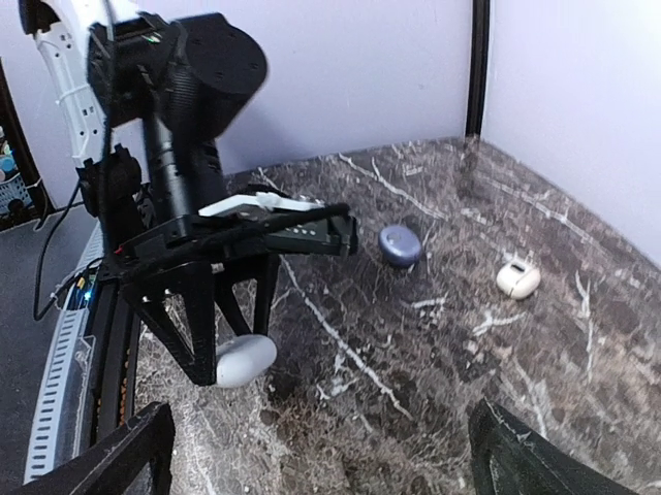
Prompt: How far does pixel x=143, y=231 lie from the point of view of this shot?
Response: around 48.1 centimetres

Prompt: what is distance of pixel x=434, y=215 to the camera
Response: around 50.2 centimetres

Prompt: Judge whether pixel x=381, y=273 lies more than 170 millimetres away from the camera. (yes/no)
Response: yes

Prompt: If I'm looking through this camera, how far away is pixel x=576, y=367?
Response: around 27.5 centimetres

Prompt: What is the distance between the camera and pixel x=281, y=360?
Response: around 32.3 centimetres

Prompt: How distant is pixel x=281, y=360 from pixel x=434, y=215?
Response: around 31.2 centimetres

